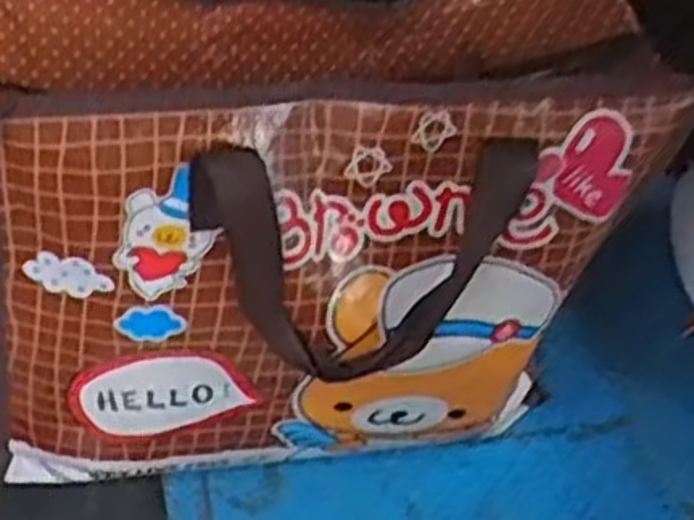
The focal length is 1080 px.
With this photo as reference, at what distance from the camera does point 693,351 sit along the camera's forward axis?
0.72 metres

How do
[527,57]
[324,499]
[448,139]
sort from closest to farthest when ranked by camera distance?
[448,139] → [527,57] → [324,499]

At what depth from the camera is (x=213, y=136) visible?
437mm

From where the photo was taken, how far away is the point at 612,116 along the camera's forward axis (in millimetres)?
488

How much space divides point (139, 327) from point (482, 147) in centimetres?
17.1

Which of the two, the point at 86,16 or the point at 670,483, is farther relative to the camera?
the point at 670,483

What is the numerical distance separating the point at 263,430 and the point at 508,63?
0.713 ft

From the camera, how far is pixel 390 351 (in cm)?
51.2

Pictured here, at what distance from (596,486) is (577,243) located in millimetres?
190

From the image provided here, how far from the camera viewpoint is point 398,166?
48.1 centimetres

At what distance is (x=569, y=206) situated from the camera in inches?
19.95

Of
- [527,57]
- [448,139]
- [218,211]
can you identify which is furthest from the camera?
[527,57]

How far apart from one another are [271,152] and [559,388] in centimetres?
30.2

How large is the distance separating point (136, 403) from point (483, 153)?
0.20 metres

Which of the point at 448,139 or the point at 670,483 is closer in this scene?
the point at 448,139

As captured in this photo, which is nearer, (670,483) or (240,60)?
(240,60)

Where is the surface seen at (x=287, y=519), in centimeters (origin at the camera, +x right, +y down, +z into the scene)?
(-3.3, 14.2, 58.7)

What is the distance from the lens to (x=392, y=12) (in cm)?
51.7

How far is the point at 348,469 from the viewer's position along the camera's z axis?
0.61 m

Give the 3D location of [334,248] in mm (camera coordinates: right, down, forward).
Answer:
(-6, -5, 490)

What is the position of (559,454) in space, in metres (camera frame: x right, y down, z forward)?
(0.124, 0.116, 0.654)

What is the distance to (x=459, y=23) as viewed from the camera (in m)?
0.53

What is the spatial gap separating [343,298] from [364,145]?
76 millimetres
